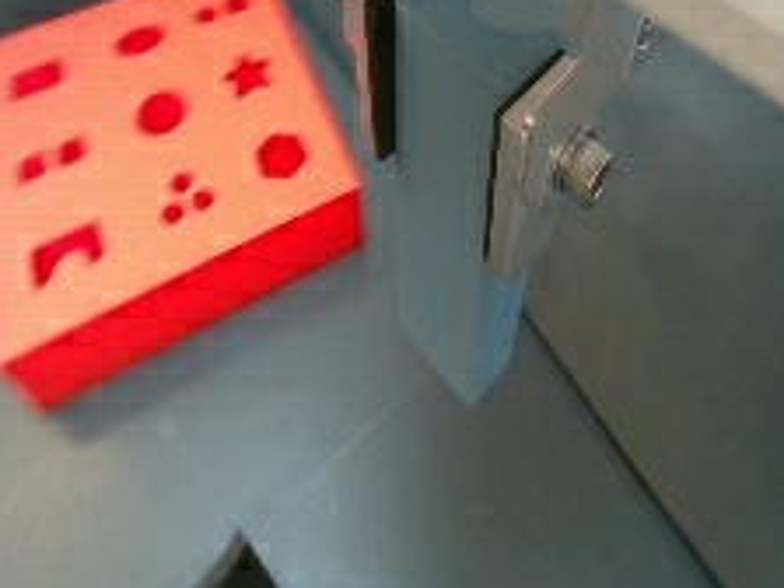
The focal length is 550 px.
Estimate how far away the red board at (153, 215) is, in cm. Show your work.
True span: about 23.2 cm
Opposite edges: (68, 18), (202, 326)
Span in the image = sqrt((202 - 68)^2 + (326 - 18)^2) = 336 px
Distance from the camera = focal length * true span / span in the image = 550 * 23.2 / 336 = 38.0 cm
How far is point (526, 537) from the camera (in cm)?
32.7
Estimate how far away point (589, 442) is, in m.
0.35
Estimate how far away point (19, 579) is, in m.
0.30
